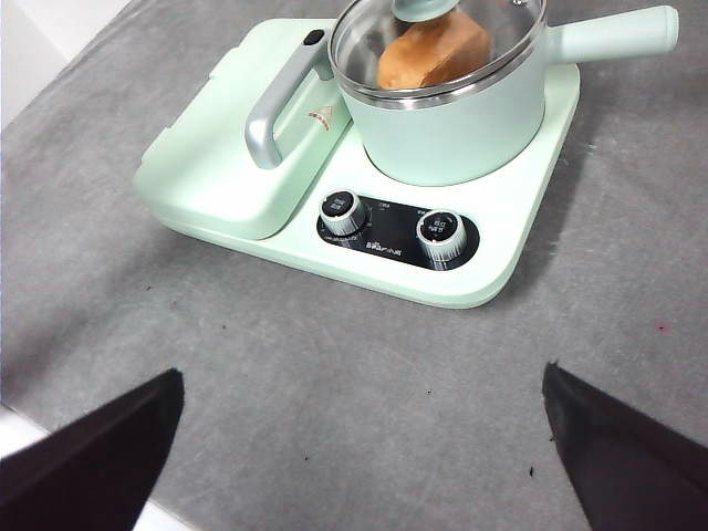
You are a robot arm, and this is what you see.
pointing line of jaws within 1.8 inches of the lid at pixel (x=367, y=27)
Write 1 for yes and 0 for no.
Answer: 0
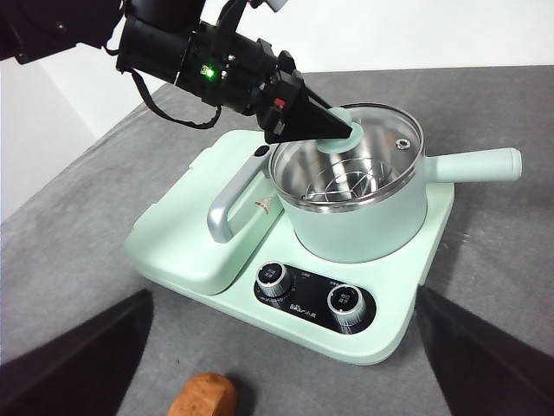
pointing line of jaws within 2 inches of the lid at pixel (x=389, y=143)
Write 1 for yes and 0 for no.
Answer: 0
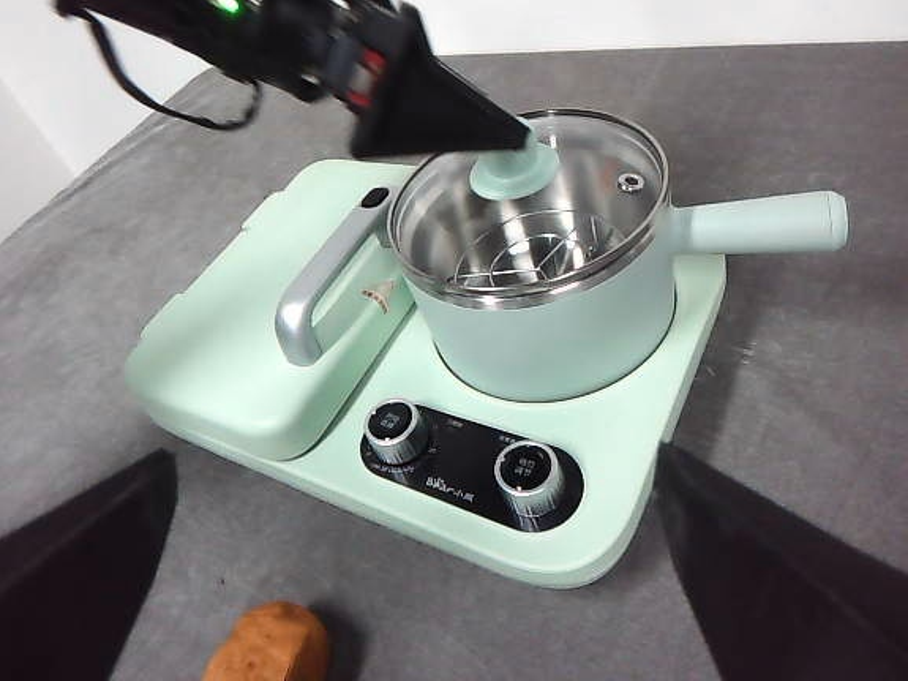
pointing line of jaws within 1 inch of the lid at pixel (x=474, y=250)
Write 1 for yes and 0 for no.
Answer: 0
